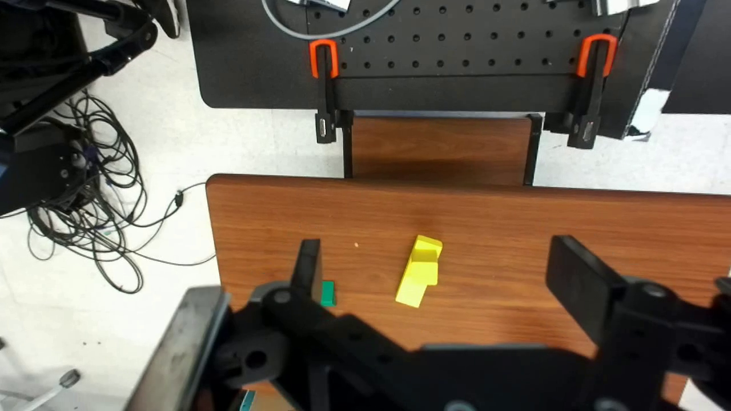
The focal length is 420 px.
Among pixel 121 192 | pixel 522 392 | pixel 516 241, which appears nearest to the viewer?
pixel 522 392

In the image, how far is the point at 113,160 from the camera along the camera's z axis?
1513mm

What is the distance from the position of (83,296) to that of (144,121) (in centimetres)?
90.4

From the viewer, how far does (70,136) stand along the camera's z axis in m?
1.440

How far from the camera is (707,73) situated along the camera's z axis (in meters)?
0.408

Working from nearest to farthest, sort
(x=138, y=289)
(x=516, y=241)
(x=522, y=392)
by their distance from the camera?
1. (x=522, y=392)
2. (x=516, y=241)
3. (x=138, y=289)

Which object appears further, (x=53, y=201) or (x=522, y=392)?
(x=53, y=201)

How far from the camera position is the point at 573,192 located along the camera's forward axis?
459 mm

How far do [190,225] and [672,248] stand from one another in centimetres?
149.1

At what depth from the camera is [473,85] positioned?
0.438m

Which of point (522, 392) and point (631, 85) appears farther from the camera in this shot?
point (631, 85)

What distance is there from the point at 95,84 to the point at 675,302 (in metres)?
1.693

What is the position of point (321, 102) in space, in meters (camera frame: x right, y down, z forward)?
(-0.050, -0.114, 0.456)

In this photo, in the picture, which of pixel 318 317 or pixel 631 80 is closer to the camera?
pixel 318 317

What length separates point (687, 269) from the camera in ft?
1.533

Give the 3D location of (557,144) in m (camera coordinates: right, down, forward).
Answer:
(0.543, -0.179, 1.197)

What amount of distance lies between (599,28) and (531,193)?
172 millimetres

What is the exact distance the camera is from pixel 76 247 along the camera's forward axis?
66.70 inches

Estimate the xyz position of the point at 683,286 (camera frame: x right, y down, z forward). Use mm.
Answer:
(360, 90, 477)

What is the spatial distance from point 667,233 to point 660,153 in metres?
0.868

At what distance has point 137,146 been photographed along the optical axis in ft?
4.850

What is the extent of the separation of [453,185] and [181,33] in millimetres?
1152

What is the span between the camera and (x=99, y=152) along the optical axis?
4.945 feet
